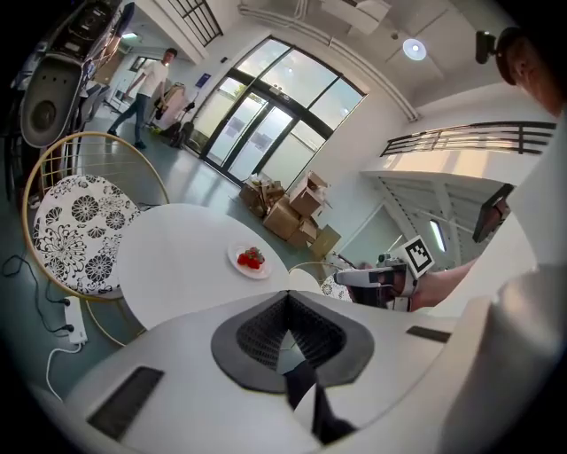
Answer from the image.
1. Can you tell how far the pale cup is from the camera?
not found
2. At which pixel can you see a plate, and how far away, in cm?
<260, 273>, 39.1 cm
